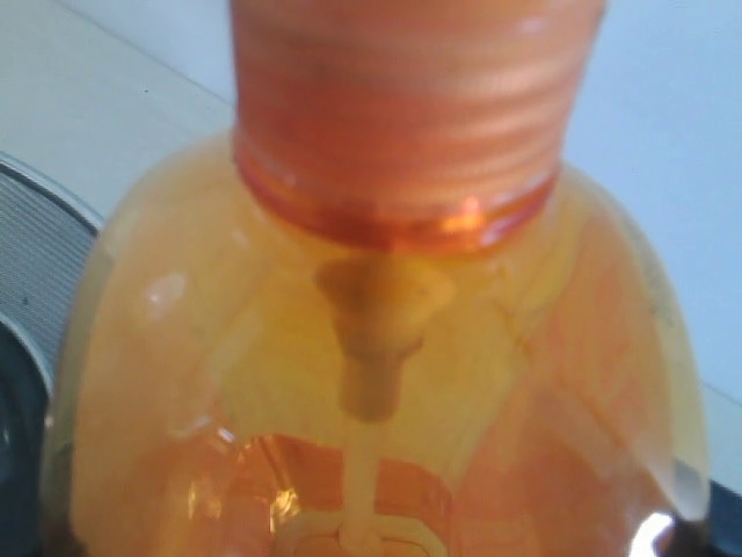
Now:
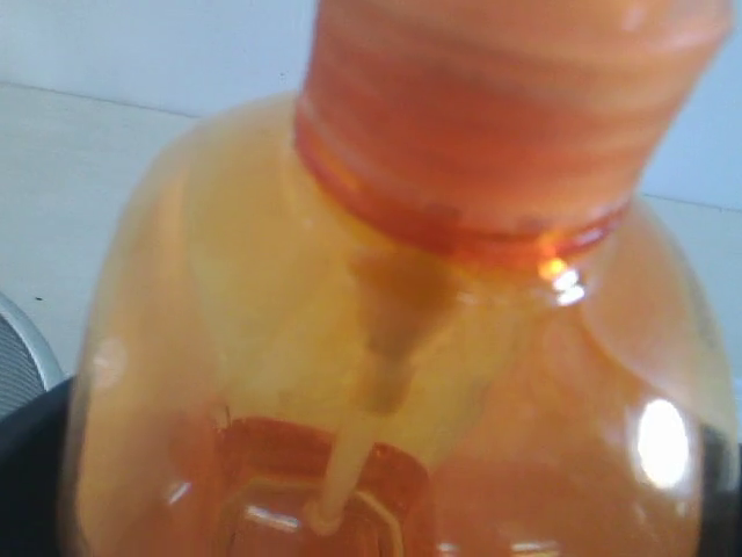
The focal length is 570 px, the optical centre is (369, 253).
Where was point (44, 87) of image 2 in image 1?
[207, 91]
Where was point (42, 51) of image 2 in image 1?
[220, 62]
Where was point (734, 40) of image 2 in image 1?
out of view
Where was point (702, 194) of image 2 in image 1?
out of view
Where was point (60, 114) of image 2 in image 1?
[213, 119]
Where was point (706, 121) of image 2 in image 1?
out of view
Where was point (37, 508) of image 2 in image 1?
on the gripper
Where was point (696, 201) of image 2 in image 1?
out of view
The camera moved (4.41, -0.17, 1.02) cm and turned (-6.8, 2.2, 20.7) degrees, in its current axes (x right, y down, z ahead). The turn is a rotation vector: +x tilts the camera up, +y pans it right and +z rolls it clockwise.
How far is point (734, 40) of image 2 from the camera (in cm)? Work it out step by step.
Same point in image 1: out of view, so can't triangulate
Depth ~ 34.2 cm
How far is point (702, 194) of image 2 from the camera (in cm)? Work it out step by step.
Same point in image 1: out of view, so can't triangulate
Depth ~ 43.5 cm
